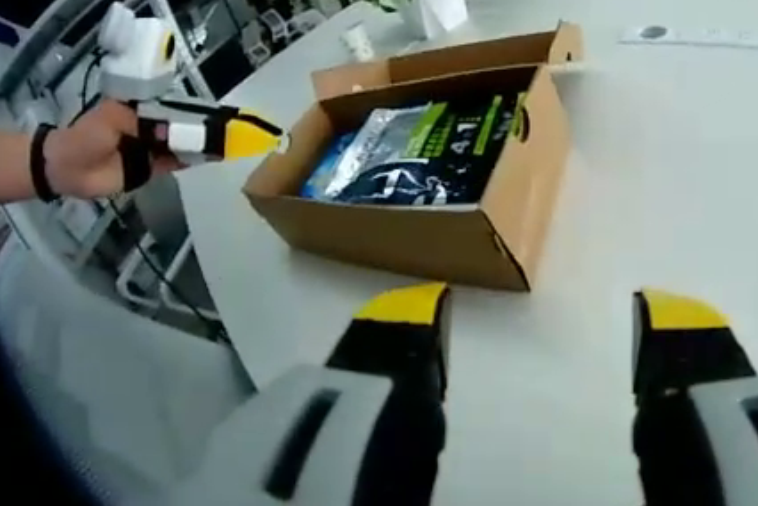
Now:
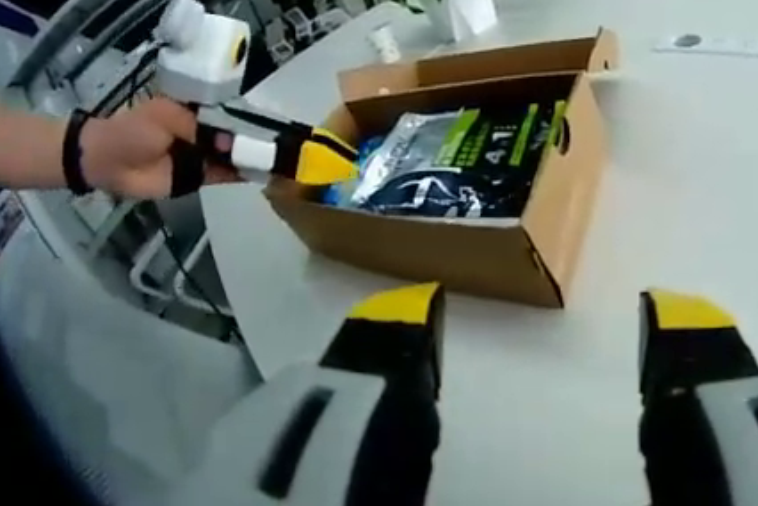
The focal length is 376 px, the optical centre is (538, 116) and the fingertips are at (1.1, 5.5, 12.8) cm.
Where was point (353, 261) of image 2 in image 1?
[330, 254]
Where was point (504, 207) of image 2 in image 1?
[467, 194]
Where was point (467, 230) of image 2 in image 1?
[430, 216]
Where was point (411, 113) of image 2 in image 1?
[382, 108]
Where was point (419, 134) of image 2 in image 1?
[388, 128]
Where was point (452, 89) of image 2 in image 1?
[421, 85]
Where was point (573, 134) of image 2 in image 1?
[533, 123]
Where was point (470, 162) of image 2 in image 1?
[437, 153]
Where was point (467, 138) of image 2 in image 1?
[433, 130]
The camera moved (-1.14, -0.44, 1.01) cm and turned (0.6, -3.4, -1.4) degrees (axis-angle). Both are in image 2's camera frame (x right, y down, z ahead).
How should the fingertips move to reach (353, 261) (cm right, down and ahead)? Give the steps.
Same point in image 1: (330, 254)
Lens distortion: too large to triangulate
Depth ~ 29.6 cm
Right of the camera ~ -17.0 cm
Down from the camera ~ 13.3 cm
From the fingertips = (right, down, depth) - fingertips = (-17.0, 13.3, 29.6) - (1.1, 5.5, 12.8) = (-18.1, 7.8, 16.8) cm
Would closing now pinch that exact spot? no
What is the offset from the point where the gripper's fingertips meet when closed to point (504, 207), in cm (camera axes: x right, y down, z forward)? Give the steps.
Same point in image 1: (467, 194)
Lens distortion: too large to triangulate
Depth ~ 22.8 cm
Right of the camera ~ -2.1 cm
Down from the camera ~ 5.7 cm
From the fingertips = (right, down, depth) - fingertips = (-2.1, 5.7, 22.8) - (1.1, 5.5, 12.8) = (-3.2, 0.2, 10.0) cm
Would closing now pinch that exact spot? no
